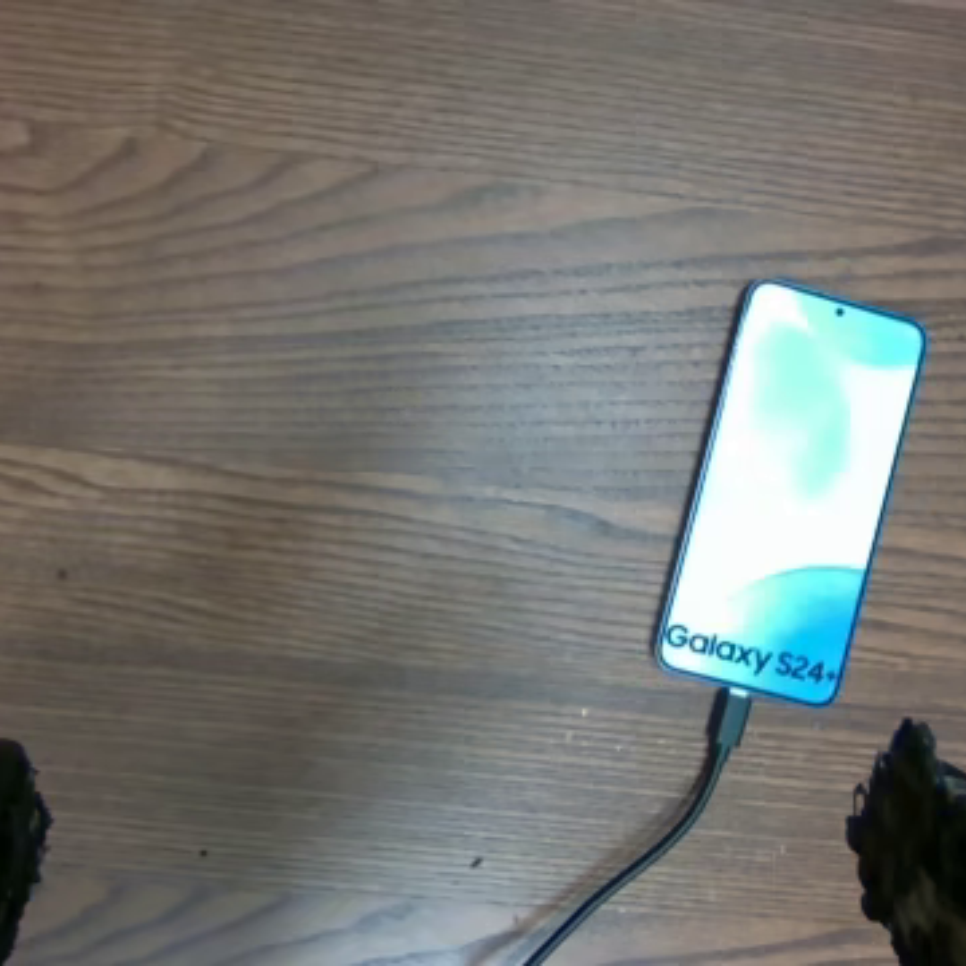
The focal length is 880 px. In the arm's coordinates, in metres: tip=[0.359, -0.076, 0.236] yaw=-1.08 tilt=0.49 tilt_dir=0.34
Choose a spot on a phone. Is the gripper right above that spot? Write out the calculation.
Phone: at (825, 360)
Where the gripper would land: (409, 591)
Offset right in the picture ≈ 0.160 m
Offset up in the picture ≈ 0.092 m
Picture right, in the arm's axes = (cos(yaw), sin(yaw)) = (cos(-1.08), sin(-1.08)) = (0.471, -0.882)
Picture up, in the arm's axes = (-sin(yaw), cos(yaw)) = (0.882, 0.471)
Move = offset right × picture right + offset up × picture up = 0.160 × (0.471, -0.882) + 0.092 × (0.882, 0.471) = (0.157, -0.098) m
New position = tip + move = (0.359, -0.076) + (0.157, -0.098) = (0.516, -0.174) m
Length of the move = √(0.157² + (-0.098)²) = 0.185 m
Lined up (within 0.02 m)? 0.185 ≥ 0.02, so no
